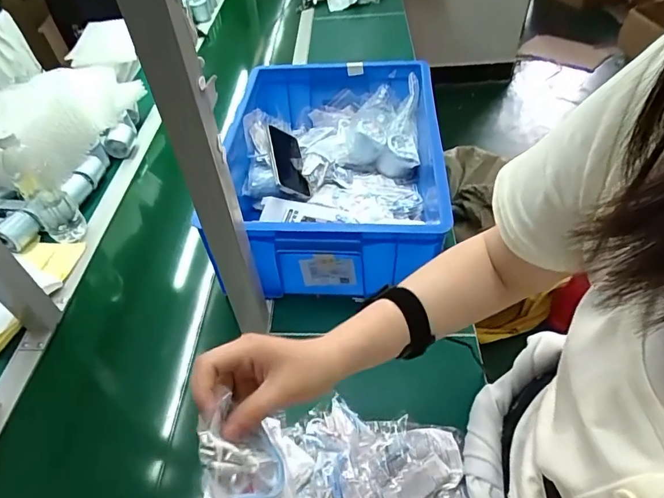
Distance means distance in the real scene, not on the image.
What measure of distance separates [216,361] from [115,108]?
38.09 inches

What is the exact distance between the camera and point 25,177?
73.4cm

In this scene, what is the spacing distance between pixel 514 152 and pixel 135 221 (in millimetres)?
1790

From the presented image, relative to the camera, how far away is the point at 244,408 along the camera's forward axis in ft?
0.967

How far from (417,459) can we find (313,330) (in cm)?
22.5

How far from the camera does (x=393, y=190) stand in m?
0.791

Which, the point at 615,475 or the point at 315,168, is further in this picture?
the point at 315,168

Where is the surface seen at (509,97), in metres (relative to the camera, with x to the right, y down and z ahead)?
(0.903, -0.771, 2.354)

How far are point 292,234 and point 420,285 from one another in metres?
0.229

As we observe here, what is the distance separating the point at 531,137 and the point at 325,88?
1598 mm

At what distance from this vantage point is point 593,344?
0.254 metres

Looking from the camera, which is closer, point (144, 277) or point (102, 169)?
point (102, 169)

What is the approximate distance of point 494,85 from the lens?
2354 millimetres

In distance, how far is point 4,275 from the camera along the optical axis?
0.593 meters

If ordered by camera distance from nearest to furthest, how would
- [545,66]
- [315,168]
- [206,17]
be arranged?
[315,168], [206,17], [545,66]

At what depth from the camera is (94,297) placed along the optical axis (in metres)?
0.911

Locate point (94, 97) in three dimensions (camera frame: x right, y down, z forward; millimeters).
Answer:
(-535, -339, 989)

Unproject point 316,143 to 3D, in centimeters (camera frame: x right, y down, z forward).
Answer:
(-3.2, -20.3, 86.6)

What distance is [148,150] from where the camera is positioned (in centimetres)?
103.5

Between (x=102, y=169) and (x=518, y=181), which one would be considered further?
(x=102, y=169)

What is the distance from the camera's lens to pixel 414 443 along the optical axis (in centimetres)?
53.2

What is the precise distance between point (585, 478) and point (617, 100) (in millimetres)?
203

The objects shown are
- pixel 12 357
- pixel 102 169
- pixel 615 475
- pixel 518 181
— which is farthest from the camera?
pixel 102 169
